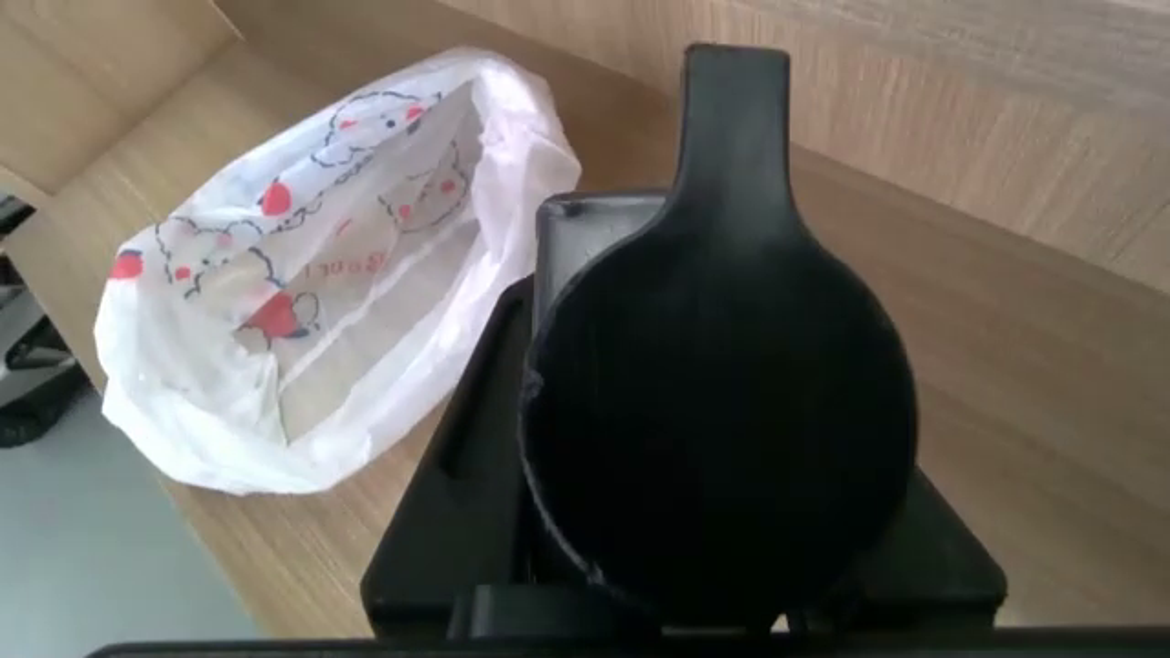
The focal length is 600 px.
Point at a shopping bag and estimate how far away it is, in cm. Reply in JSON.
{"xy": [313, 275], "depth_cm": 45.3}
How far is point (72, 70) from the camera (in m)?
0.60
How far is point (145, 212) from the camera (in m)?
0.57
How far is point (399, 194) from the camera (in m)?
0.46
